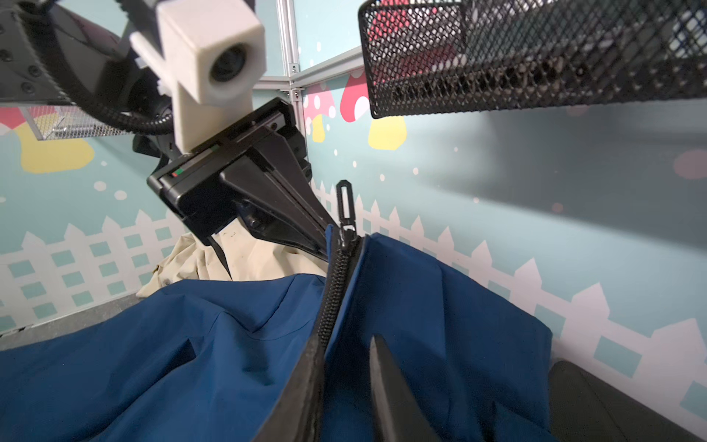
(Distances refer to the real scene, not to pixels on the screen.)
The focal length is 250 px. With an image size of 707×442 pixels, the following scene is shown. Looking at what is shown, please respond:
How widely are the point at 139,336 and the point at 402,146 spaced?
46.9 centimetres

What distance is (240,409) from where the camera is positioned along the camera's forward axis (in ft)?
0.758

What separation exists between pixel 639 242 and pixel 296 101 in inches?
28.05

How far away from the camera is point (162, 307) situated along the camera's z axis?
1.066 ft

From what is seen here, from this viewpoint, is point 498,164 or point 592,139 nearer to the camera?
point 592,139

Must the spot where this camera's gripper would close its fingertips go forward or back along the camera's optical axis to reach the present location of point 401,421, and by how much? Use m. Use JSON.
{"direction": "back", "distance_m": 0.036}

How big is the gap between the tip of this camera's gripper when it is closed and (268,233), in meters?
0.115

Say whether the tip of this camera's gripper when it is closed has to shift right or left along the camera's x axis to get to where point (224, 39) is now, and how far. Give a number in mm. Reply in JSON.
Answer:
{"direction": "left", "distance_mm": 45}

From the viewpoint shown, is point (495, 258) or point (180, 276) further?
point (180, 276)

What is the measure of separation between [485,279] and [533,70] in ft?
1.026

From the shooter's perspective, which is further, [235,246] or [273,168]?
[235,246]

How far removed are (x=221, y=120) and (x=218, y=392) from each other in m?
0.244

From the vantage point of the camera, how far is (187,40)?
83 millimetres

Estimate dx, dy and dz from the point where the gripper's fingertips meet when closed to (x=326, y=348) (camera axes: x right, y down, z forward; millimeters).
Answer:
(-9, -3, -1)

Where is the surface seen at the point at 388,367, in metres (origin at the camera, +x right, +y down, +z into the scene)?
(0.013, 0.044, 0.076)

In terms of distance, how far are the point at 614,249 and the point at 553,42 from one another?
0.794ft

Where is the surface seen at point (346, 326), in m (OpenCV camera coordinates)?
(0.000, 0.044, 0.102)

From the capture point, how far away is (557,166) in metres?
0.278

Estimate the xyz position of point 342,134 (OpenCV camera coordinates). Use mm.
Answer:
(-13, -181, 601)

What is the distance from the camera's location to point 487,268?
370 mm

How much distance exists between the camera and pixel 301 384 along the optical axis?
7.0cm

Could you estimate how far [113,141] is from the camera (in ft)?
1.746

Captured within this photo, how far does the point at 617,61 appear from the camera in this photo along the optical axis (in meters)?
0.110

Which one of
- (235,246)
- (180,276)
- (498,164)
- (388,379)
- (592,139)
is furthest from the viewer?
(235,246)

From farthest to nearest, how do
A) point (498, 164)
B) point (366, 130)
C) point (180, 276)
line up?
1. point (366, 130)
2. point (180, 276)
3. point (498, 164)

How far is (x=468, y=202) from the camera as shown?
1.226ft

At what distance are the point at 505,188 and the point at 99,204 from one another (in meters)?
0.787
